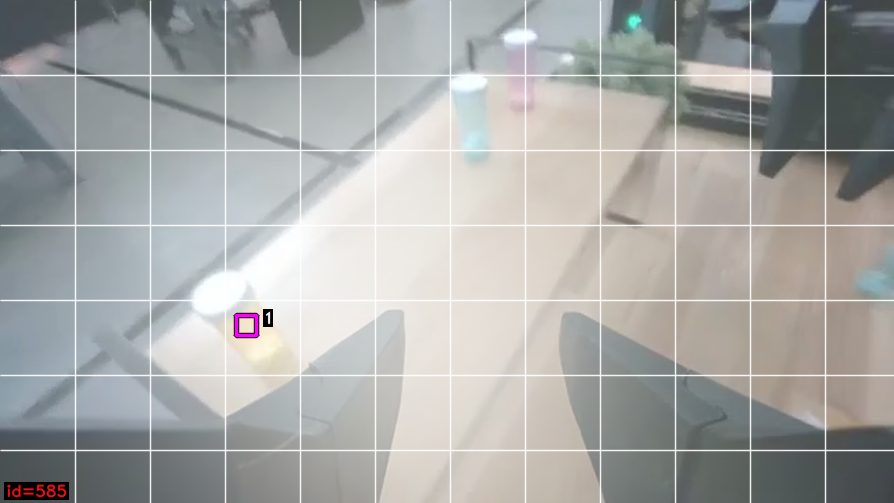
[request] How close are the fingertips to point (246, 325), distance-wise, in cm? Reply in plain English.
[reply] Around 16 cm, I'd say.
